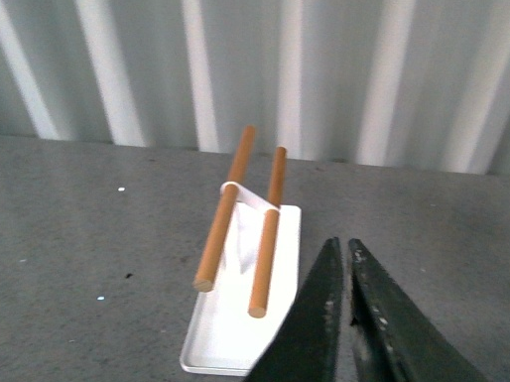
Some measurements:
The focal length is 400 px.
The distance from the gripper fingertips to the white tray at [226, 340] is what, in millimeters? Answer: The gap is 342 millimeters.
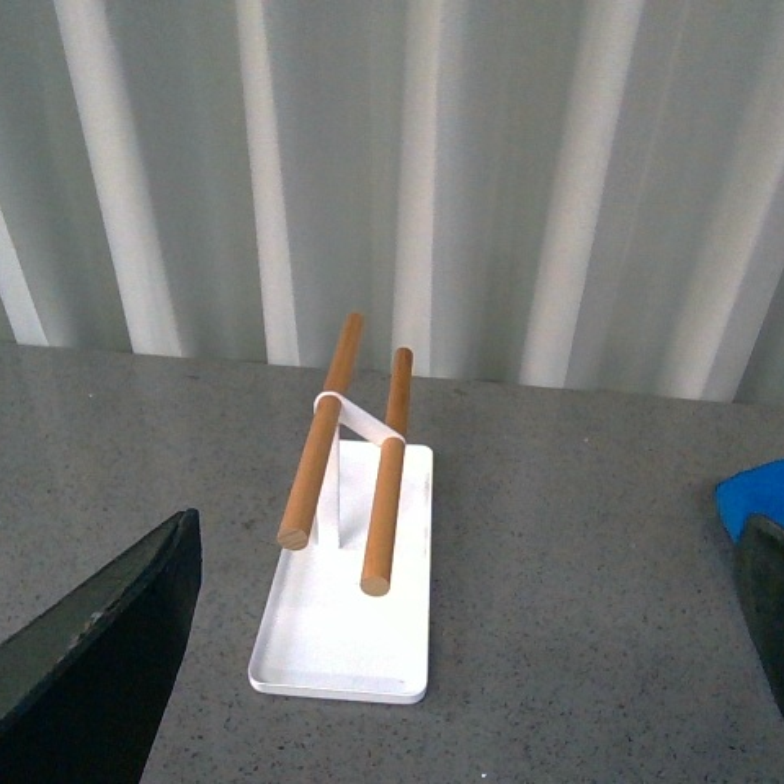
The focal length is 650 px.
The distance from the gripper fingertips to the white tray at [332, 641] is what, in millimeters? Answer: The gap is 345 millimeters.
